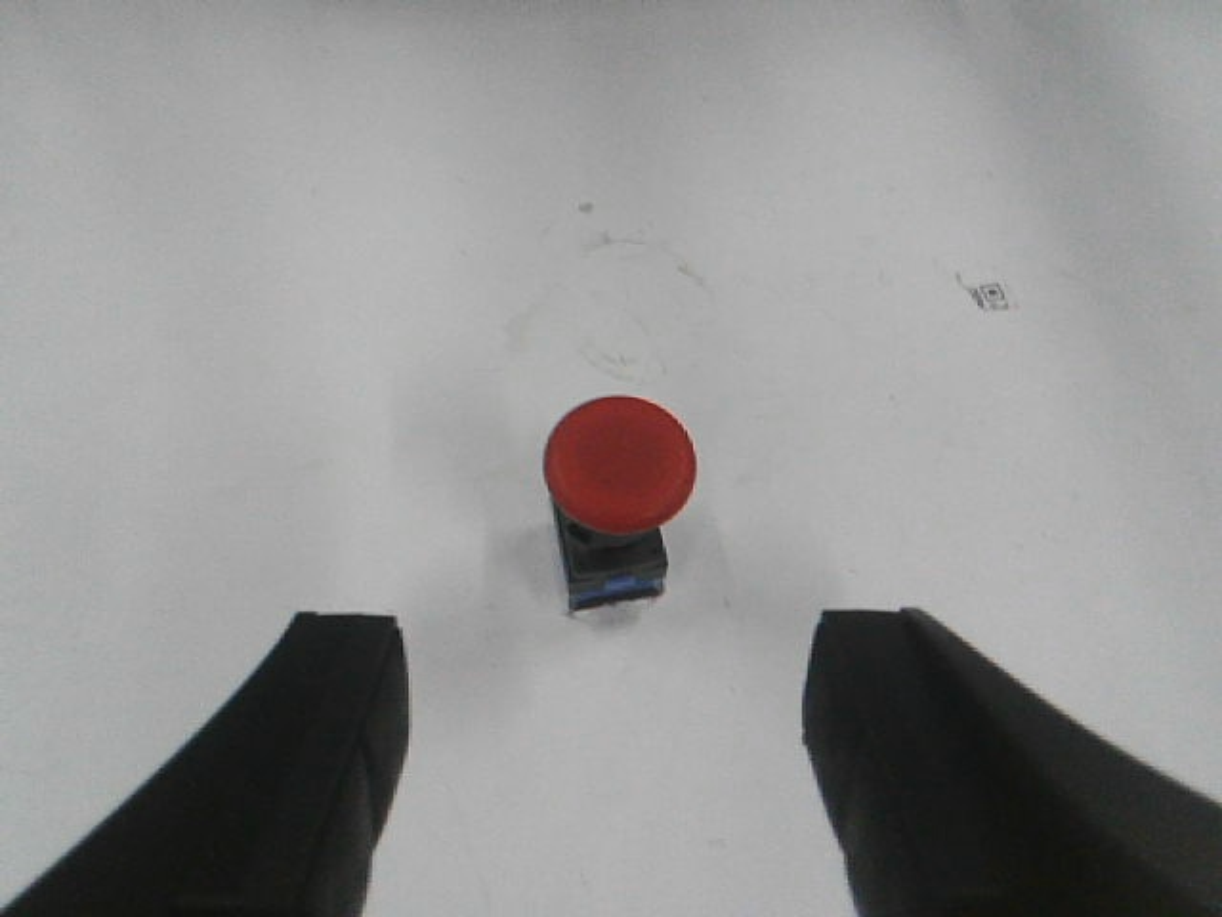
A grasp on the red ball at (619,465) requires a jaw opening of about 1.5 inches.
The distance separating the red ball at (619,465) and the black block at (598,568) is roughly 1.9 inches.
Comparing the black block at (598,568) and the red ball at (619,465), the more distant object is the black block.
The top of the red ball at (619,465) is 3.1 inches above the tabletop.
